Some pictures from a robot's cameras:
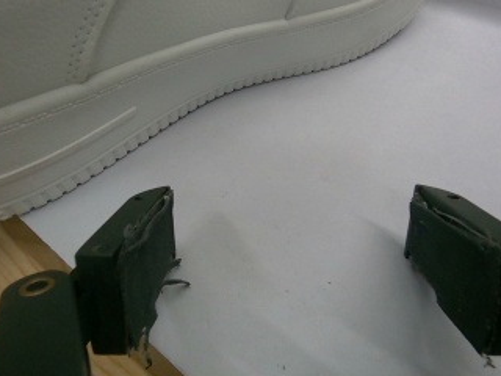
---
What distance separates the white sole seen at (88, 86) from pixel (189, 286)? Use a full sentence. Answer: Pixel (189, 286) lies at a distance from the white sole seen at (88, 86) of about 7.2 centimetres.
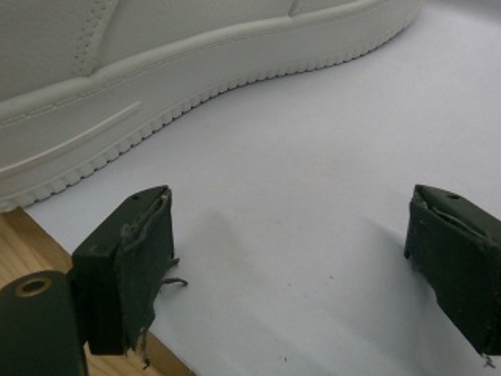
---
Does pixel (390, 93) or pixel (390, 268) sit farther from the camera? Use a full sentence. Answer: Between pixel (390, 268) and pixel (390, 93), the one that lies farther from the camera is pixel (390, 93).
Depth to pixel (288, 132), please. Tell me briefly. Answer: The picture puts pixel (288, 132) at a depth of 14.0 centimetres.
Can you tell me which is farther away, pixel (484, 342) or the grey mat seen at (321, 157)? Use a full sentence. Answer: Seen from the camera, of pixel (484, 342) and the grey mat seen at (321, 157) the further one is the grey mat seen at (321, 157).
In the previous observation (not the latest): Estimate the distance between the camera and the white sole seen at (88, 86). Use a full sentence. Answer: The scene depth at the white sole seen at (88, 86) is 11.2 centimetres.
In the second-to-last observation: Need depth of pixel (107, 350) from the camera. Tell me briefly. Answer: Pixel (107, 350) lies at roughly 6.3 centimetres from the camera.
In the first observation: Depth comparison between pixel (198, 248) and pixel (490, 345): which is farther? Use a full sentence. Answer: Of pixel (198, 248) and pixel (490, 345), the more distant from the viewpoint is pixel (198, 248).
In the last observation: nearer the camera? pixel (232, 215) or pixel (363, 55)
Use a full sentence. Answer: Between pixel (232, 215) and pixel (363, 55), the one closer to the camera is pixel (232, 215).
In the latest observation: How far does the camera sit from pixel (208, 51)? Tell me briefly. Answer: Pixel (208, 51) has a depth from the camera of 13.2 centimetres.
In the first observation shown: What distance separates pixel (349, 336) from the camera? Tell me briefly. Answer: The camera is separated from pixel (349, 336) by 9.0 centimetres.
